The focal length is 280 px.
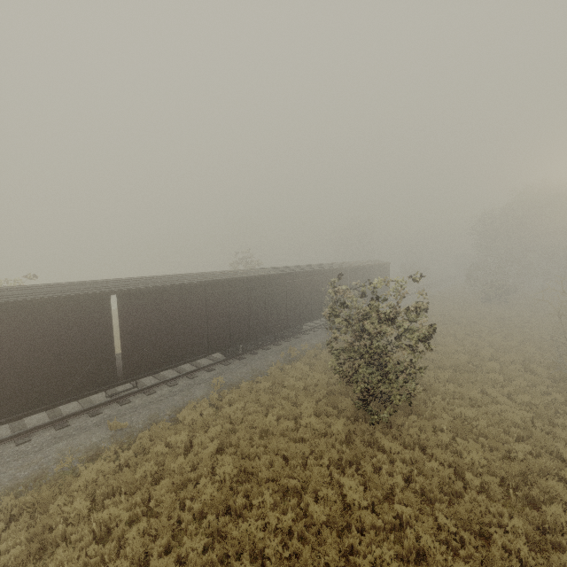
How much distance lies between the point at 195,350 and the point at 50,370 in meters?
5.31

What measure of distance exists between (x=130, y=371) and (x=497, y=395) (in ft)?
50.8

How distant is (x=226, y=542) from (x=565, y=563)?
724 centimetres

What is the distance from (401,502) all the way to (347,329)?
5.39 metres

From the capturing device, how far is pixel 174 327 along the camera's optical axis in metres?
12.4

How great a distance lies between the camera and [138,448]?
379 inches

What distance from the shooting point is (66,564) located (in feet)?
18.6

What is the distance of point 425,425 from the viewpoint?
404 inches

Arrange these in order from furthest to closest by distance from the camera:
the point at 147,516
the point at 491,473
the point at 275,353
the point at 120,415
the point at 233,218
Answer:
1. the point at 233,218
2. the point at 275,353
3. the point at 120,415
4. the point at 491,473
5. the point at 147,516

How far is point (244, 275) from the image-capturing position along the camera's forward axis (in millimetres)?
15406

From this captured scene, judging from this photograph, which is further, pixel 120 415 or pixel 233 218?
pixel 233 218

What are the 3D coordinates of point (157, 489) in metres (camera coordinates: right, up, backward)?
(-3.41, -5.56, -7.65)

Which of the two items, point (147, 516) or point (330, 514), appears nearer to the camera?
point (330, 514)

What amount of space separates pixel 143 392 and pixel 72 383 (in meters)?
3.30

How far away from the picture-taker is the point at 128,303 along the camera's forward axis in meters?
10.9

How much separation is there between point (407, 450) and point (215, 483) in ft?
19.7

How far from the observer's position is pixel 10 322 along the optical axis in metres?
8.47

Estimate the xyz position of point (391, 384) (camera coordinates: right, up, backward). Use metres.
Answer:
(3.86, -3.61, -10.16)

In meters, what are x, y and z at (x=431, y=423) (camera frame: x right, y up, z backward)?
(5.28, -4.99, -10.14)

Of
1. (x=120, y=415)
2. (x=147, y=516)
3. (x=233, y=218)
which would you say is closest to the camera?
(x=147, y=516)

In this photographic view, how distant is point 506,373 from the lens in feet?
47.6

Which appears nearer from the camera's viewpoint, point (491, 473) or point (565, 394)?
point (491, 473)

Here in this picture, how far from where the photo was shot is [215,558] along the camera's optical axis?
239 inches
